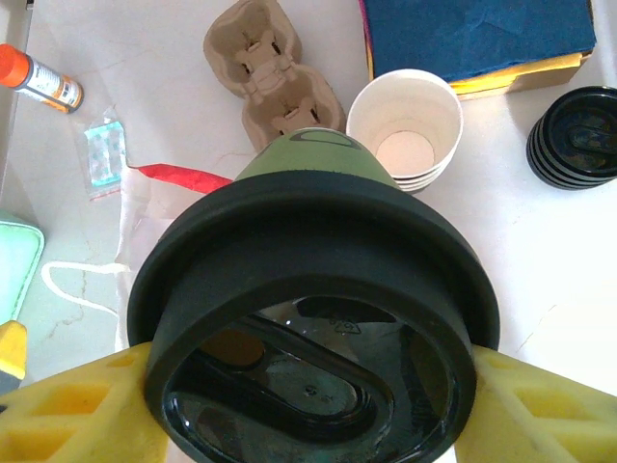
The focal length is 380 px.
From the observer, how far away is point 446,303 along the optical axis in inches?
2.92

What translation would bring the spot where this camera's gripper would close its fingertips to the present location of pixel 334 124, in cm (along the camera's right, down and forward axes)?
(2.8, -14.8, 31.1)

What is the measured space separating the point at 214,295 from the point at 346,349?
3.0 centimetres

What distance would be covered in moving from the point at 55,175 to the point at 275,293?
66.8 cm

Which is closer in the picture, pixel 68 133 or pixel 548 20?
pixel 548 20

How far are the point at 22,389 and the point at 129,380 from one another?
18 millimetres

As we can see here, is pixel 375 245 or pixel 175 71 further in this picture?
pixel 175 71

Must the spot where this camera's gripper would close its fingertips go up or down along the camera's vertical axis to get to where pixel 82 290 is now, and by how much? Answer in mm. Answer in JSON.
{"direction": "down", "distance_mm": 55}

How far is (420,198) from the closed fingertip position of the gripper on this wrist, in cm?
37.8

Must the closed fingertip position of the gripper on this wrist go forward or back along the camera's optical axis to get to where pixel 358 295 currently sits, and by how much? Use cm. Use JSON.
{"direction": "back", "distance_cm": 2.8}

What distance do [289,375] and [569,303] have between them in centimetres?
41.4

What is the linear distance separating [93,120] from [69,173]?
91mm

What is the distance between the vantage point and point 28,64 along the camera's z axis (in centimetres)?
50.7

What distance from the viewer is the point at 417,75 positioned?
0.962 ft

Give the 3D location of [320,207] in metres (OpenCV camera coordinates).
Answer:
(0.003, -0.005, 0.075)

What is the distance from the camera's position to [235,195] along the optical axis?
7.6 centimetres

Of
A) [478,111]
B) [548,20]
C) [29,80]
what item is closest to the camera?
[548,20]

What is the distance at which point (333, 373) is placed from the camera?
3.15 inches

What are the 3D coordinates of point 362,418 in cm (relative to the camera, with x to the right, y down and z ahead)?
(1.3, 4.3, 8.8)

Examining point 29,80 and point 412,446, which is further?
point 29,80

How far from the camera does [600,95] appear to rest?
0.35 m

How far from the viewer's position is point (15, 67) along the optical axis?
0.49m

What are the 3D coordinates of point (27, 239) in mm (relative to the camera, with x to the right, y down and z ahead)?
(-410, 12, 551)

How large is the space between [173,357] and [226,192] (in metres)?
0.03

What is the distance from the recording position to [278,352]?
0.269ft

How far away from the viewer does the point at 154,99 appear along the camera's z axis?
1.826 feet

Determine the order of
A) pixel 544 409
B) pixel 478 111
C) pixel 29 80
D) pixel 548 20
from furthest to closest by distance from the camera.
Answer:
pixel 29 80
pixel 478 111
pixel 548 20
pixel 544 409
